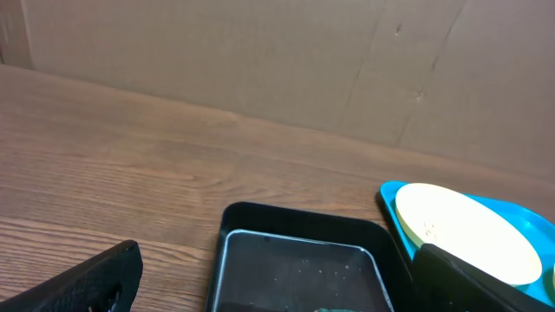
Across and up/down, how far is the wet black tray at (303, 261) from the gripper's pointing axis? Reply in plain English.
To center the wet black tray at (303, 261) on the tool axis, the gripper moves 1.1 in to the right and 6.4 in down.
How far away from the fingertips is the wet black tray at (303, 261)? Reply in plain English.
The distance from the fingertips to the wet black tray at (303, 261) is 8.8 in.
